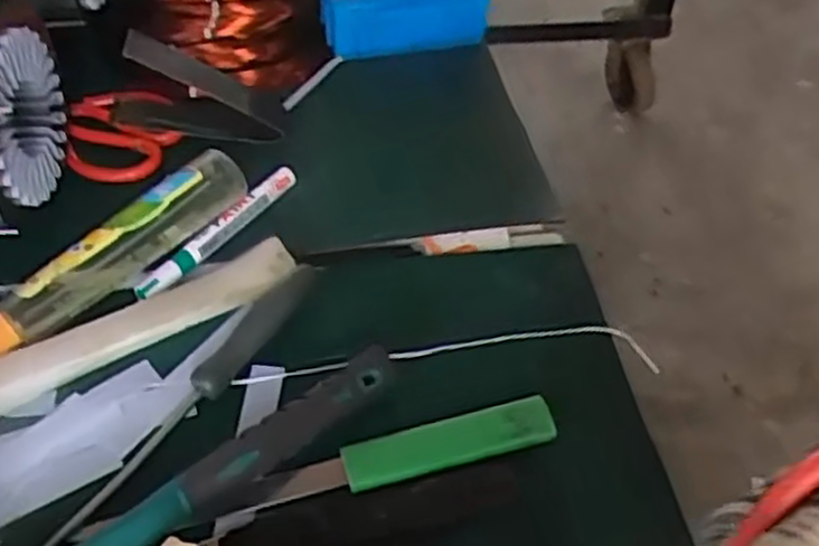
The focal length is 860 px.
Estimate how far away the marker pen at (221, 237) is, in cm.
57.3
